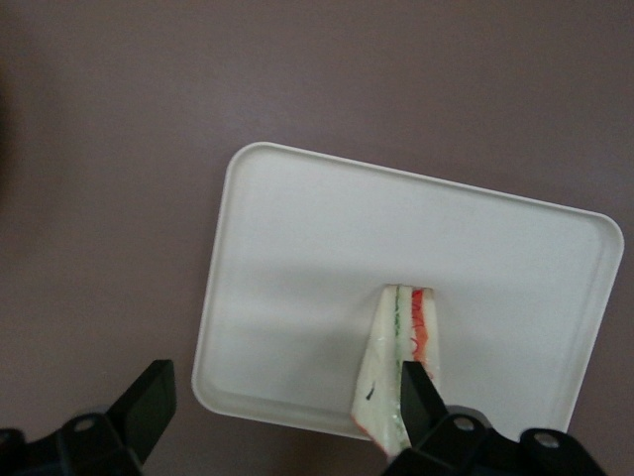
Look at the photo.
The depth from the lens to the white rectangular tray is 0.363 meters.
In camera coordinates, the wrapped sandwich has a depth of 0.342 meters.
